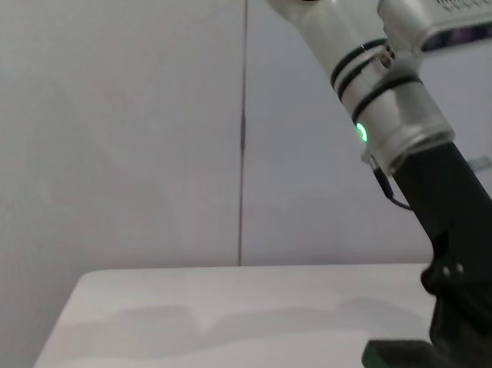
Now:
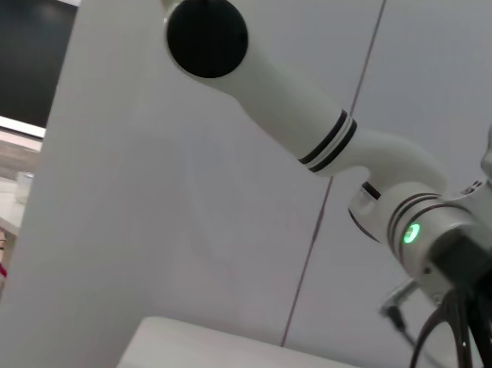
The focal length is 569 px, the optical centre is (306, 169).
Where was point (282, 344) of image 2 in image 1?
[238, 263]
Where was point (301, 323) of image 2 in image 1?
[252, 238]
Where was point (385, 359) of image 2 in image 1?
[347, 251]
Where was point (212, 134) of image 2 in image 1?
[96, 59]
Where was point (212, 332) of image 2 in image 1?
[159, 271]
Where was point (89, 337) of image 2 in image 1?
[27, 311]
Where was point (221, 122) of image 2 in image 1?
[102, 44]
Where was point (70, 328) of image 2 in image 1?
[3, 308]
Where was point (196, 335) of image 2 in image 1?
[141, 278]
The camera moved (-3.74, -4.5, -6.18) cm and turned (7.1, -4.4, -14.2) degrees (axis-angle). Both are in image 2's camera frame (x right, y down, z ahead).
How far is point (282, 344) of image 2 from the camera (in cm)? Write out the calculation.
Match in image 1: (238, 263)
Lens distortion: small
With the camera's turn undone = (238, 263) rotated by (-7.1, 4.4, 14.2) degrees = (250, 321)
Shift in x = 250 - 282 = -32 px
Pixels from centre = 250 - 306 = -56 px
Depth = (focal length · move right - pixels from centre · move ahead) / shift = (569 · (-3.74) - (-56) · (-6.18)) / (-32) = (-2128.06 - 346.08) / (-32) = -2474.14 / (-32) = 77.3 cm
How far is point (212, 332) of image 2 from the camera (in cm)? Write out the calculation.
Match in image 1: (159, 271)
Lens distortion: small
With the camera's turn undone = (159, 271) rotated by (-7.1, 4.4, 14.2) degrees = (172, 308)
Shift in x = 172 - 212 = -40 px
Pixels from centre = 172 - 306 = -134 px
Depth = (focal length · move right - pixels from centre · move ahead) / shift = (569 · (-3.74) - (-134) · (-6.18)) / (-40) = (-2128.06 - 828.12) / (-40) = -2956.18 / (-40) = 73.9 cm
